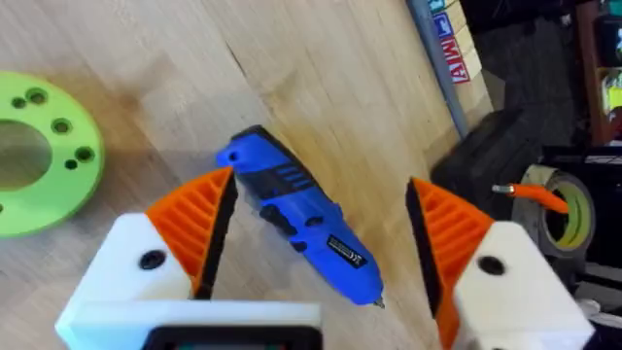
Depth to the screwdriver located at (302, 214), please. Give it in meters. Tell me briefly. The camera sees the screwdriver located at (302, 214) at a depth of 0.279 meters.
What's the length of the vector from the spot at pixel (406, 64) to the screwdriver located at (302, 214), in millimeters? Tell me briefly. The spot at pixel (406, 64) and the screwdriver located at (302, 214) are 226 millimeters apart.
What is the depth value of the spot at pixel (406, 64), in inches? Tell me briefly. Relative to the camera, the spot at pixel (406, 64) sits at a depth of 15.8 inches.
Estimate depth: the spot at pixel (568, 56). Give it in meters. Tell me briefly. From the lens, the spot at pixel (568, 56) is about 2.872 meters away.
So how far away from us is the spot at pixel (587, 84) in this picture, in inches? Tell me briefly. In this image, the depth of the spot at pixel (587, 84) is roughly 43.8 inches.
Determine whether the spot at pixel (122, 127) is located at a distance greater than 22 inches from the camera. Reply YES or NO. NO.
